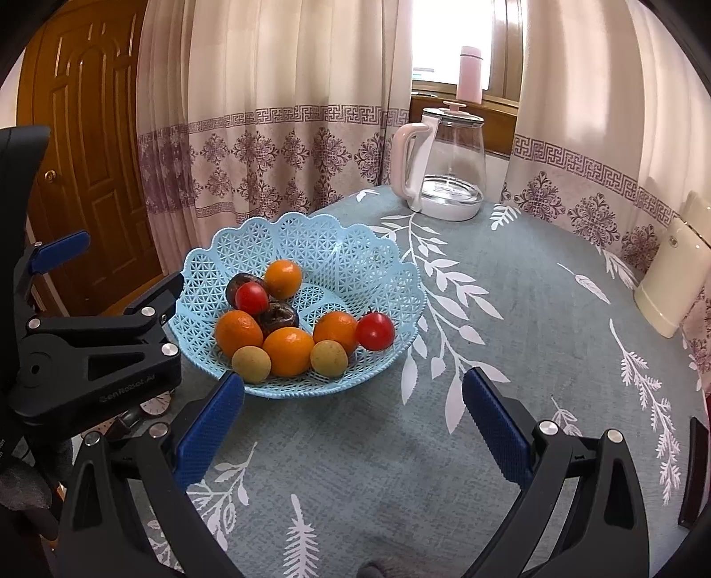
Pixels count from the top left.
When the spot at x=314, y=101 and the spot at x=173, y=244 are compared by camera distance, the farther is the spot at x=173, y=244.
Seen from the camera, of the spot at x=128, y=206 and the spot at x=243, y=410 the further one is the spot at x=128, y=206.
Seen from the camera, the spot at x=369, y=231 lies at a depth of 29 centimeters.
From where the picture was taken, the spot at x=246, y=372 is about 16 centimeters away.
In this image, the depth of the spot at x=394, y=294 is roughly 25 centimeters.
